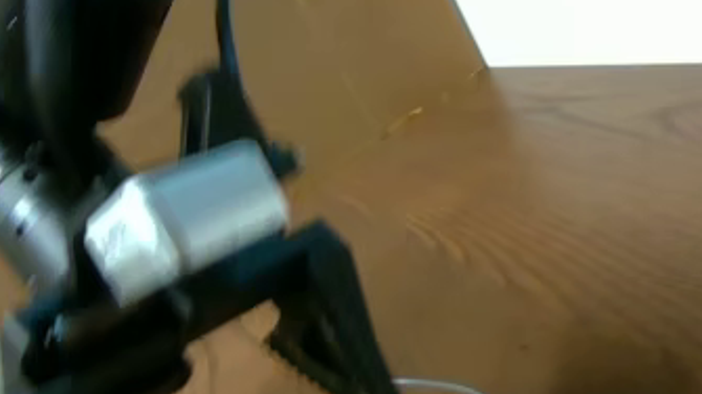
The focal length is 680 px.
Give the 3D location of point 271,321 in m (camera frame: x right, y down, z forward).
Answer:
(-0.078, 0.129, 0.715)

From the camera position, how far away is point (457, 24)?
110.6 centimetres

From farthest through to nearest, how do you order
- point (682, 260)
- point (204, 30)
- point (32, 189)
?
point (204, 30)
point (682, 260)
point (32, 189)

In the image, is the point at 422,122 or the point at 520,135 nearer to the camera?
the point at 520,135

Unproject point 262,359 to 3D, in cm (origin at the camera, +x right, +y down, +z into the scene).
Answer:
(-8.0, 15.4, 65.5)

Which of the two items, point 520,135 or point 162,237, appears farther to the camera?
point 520,135

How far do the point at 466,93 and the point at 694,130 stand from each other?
0.514 m

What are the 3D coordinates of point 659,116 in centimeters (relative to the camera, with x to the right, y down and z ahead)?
(30.0, -8.0, 63.1)

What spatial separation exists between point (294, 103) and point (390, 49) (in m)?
0.174

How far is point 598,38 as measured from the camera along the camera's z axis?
32.49 inches

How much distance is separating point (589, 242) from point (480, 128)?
39.3 cm

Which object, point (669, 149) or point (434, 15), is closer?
point (669, 149)

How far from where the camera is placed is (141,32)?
0.258 metres

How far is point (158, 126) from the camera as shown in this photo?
100.7 cm

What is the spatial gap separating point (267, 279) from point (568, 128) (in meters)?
0.550

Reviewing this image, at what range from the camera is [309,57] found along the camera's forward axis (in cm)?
105.1

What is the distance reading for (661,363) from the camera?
361mm

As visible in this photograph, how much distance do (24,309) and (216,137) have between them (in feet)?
0.273

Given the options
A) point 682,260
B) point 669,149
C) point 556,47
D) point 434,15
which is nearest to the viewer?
point 682,260

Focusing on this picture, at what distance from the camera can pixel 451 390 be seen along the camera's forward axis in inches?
17.76

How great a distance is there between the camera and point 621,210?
20.58 inches

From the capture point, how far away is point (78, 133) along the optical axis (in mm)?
266
